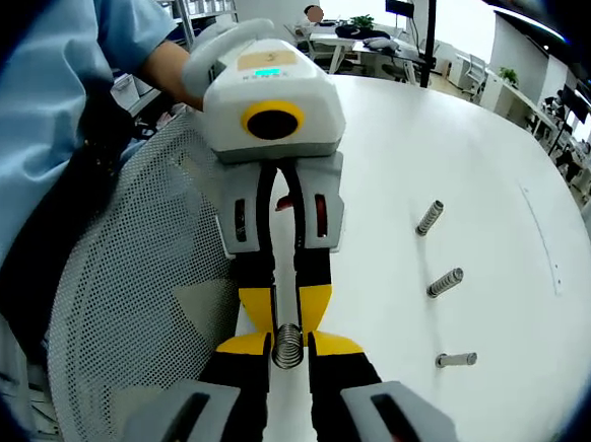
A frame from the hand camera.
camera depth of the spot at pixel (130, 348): 13 cm.
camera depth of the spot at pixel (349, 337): 19 cm.
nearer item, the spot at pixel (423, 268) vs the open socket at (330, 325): No open socket in this image.
